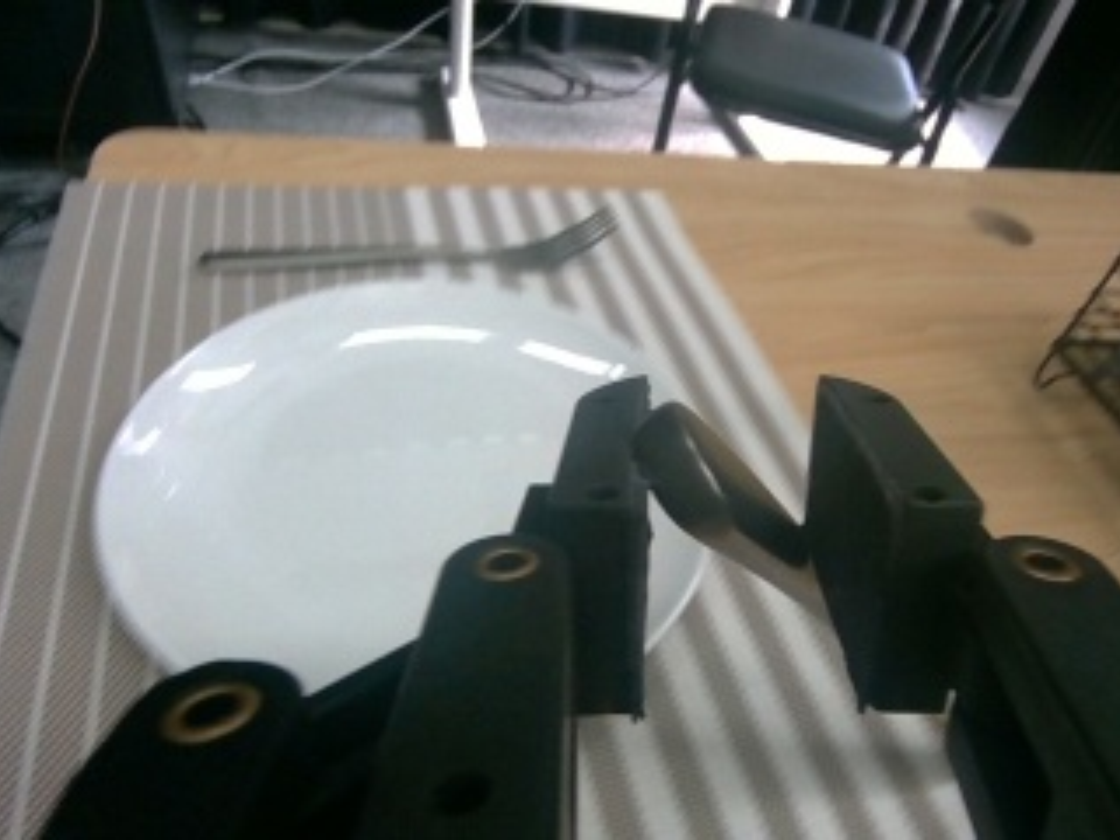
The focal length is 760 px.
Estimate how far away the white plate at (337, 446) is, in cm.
28.5
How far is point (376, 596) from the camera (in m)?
0.243
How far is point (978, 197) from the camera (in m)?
0.572
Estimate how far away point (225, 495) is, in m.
0.256
